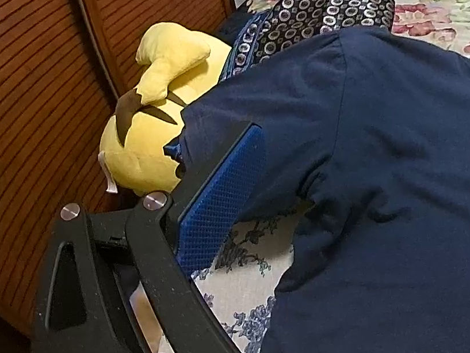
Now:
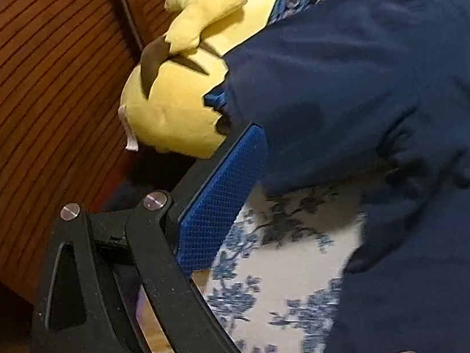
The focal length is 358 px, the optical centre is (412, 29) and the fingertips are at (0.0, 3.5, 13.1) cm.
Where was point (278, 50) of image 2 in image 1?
[226, 107]
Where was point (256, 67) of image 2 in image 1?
[206, 123]
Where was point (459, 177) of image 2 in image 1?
[374, 214]
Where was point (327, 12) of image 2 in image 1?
[266, 72]
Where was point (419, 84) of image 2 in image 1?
[338, 135]
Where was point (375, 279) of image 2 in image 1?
[302, 298]
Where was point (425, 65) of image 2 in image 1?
[342, 119]
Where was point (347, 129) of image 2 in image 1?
[275, 175]
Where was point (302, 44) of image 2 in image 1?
[246, 100]
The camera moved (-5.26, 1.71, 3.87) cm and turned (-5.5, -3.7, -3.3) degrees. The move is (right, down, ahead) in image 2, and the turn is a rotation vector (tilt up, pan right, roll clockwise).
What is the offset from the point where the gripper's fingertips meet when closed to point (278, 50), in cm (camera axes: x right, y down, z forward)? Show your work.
Same point in image 1: (226, 107)
Lens distortion: too large to triangulate
Depth by eye: about 29.2 cm
Right of the camera: about -11.5 cm
Down from the camera: about 1.8 cm
Offset = (right, down, depth) - fingertips = (-11.5, 1.8, 29.2) - (0.0, 3.5, 13.1) = (-11.5, -1.7, 16.1) cm
Is that point where the fingertips would close? no
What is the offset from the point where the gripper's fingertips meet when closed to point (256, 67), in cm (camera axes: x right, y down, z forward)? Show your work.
Same point in image 1: (206, 123)
Lens distortion: too large to triangulate
Depth by eye: about 26.6 cm
Right of the camera: about -12.5 cm
Down from the camera: about 3.1 cm
Offset = (right, down, depth) - fingertips = (-12.5, 3.1, 26.6) - (0.0, 3.5, 13.1) = (-12.5, -0.4, 13.5) cm
Is that point where the fingertips would close? no
